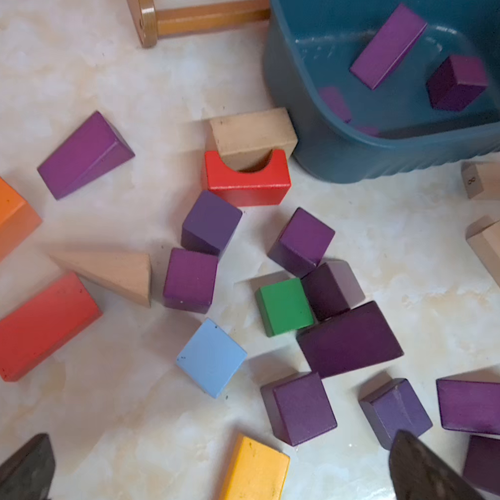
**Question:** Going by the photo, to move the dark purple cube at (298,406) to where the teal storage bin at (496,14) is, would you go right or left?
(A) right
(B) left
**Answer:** A

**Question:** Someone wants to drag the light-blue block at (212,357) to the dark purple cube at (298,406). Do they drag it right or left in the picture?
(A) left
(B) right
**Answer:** B

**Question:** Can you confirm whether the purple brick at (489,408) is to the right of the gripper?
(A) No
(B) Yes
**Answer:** B

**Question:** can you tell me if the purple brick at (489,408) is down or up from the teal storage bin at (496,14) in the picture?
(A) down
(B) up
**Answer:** A

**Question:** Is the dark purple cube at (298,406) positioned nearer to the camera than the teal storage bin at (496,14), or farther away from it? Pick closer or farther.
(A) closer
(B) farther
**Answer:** A

